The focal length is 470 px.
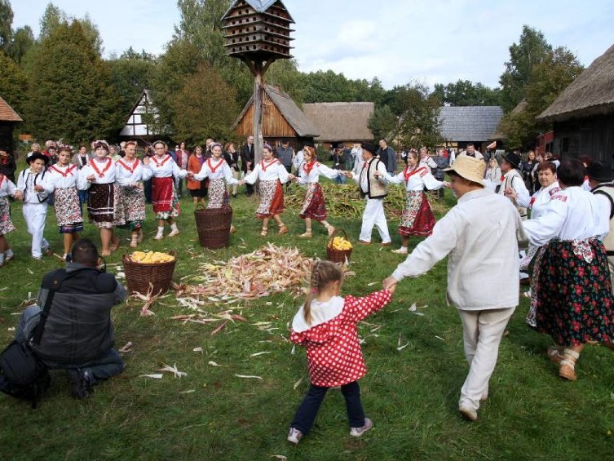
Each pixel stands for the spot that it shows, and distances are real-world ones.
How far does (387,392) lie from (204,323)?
8.46 ft

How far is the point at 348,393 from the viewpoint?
11.3 ft

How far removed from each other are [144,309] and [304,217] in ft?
16.0

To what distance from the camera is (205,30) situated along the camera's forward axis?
39.4 meters

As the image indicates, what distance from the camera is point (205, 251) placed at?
30.1 ft

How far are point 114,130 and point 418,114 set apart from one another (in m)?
29.3

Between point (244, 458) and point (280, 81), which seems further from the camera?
point (280, 81)

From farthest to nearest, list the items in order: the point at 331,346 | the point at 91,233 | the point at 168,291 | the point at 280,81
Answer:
the point at 280,81 > the point at 91,233 > the point at 168,291 > the point at 331,346

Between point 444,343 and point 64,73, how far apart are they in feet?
139

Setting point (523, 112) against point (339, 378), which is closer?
point (339, 378)

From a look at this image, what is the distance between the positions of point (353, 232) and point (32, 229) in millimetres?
6559

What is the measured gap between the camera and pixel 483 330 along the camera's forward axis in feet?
11.8

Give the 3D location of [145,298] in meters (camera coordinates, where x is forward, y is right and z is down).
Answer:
(6.43, -2.16, 0.91)

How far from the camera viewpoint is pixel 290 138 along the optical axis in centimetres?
4096

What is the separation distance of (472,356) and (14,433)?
3645mm

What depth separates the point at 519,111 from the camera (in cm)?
3558

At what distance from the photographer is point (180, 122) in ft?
106

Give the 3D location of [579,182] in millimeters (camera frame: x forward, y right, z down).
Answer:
(4147, 2416, -427)

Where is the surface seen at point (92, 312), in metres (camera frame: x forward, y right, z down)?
(4.07, -1.81, 0.70)

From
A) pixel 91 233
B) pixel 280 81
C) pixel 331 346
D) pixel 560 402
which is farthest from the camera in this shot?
pixel 280 81

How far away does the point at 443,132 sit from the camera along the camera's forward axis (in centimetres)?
5310

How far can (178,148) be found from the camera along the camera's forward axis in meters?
18.6

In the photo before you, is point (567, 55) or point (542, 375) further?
point (567, 55)
